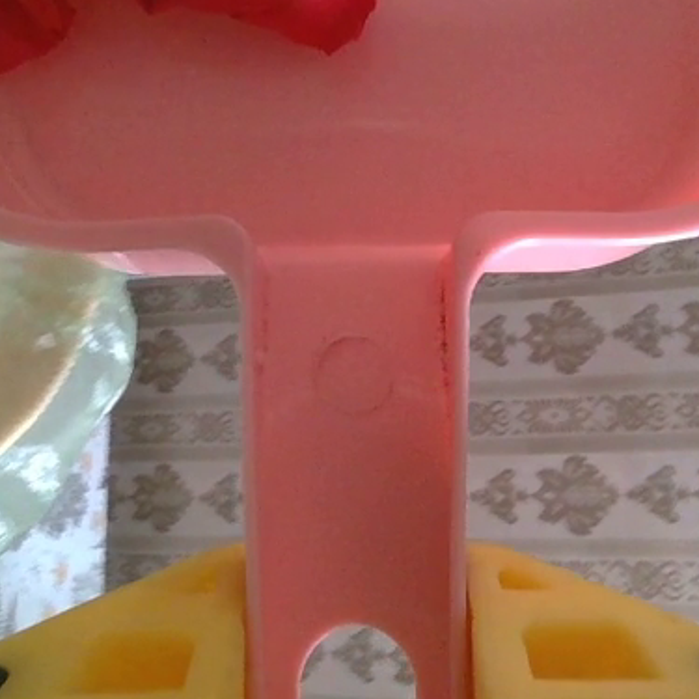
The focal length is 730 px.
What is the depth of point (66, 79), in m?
0.121
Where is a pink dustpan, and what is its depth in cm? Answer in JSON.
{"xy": [606, 60], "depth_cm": 11.9}
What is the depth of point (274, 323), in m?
0.084
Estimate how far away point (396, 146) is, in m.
0.119
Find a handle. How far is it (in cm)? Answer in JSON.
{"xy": [355, 332], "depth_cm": 8.4}
